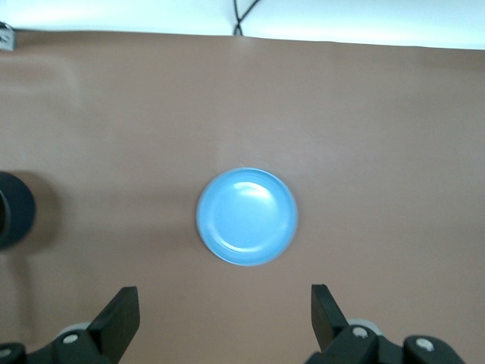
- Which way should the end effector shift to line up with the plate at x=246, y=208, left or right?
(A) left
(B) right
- B
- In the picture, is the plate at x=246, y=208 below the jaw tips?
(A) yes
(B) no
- B
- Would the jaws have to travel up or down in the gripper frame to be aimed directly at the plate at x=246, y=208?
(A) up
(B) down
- B
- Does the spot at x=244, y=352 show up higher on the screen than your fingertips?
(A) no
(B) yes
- A
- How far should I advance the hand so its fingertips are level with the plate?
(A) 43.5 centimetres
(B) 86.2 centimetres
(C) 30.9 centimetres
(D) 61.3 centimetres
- A
